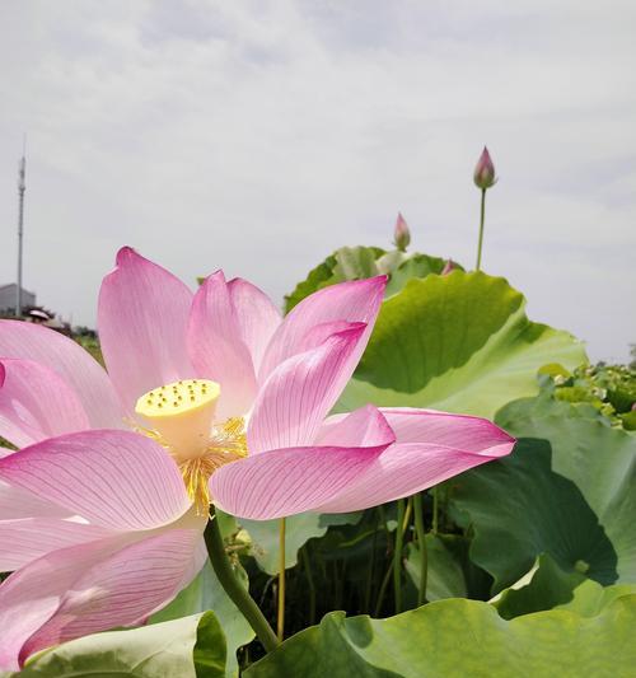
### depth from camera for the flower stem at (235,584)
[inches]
roughly 17.8 in

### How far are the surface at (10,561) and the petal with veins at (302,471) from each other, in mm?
roughly 135 mm

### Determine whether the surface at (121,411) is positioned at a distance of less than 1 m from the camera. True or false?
true

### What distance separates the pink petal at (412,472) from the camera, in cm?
roughly 44.3 cm

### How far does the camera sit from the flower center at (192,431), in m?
roughly 0.507 m

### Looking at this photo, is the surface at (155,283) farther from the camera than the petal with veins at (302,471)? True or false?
true

